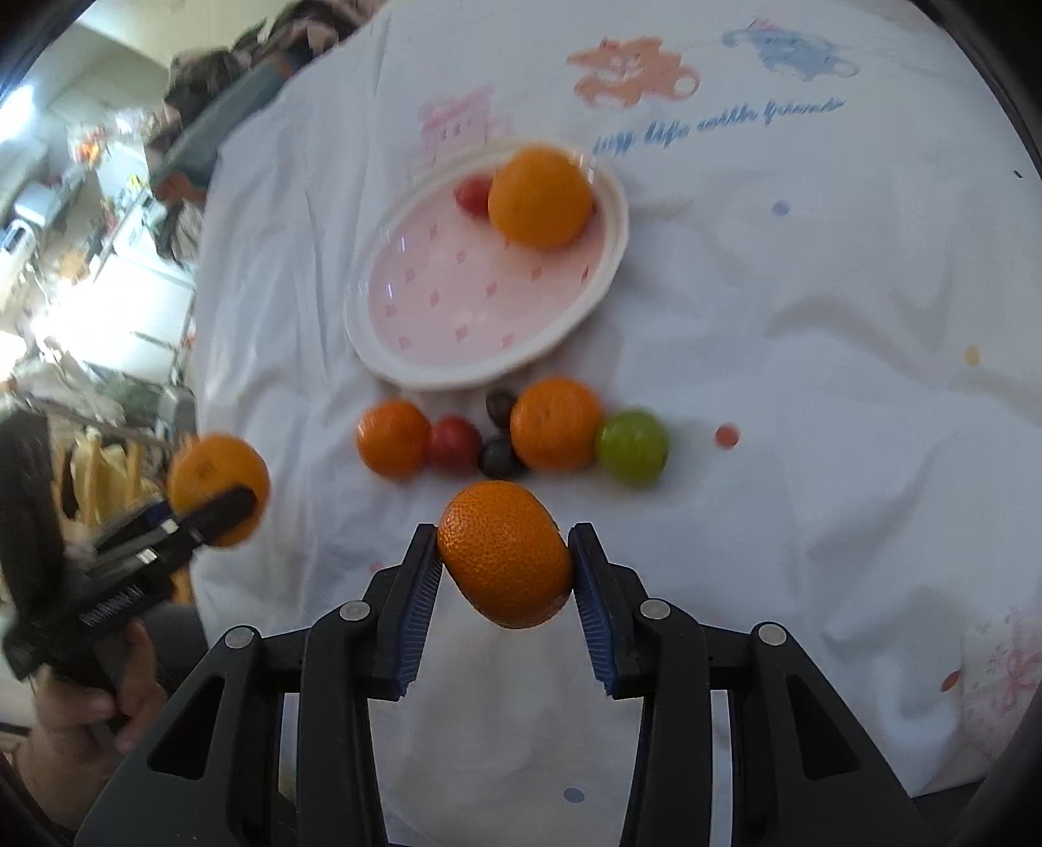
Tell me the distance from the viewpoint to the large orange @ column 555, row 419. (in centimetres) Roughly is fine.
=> ~17 centimetres
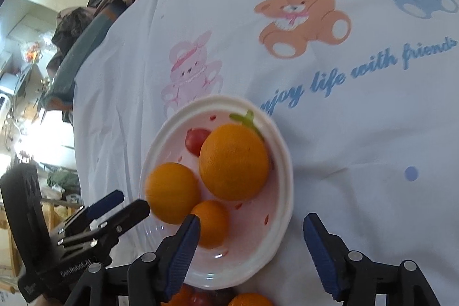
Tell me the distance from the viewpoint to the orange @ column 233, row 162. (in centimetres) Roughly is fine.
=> ~14 centimetres
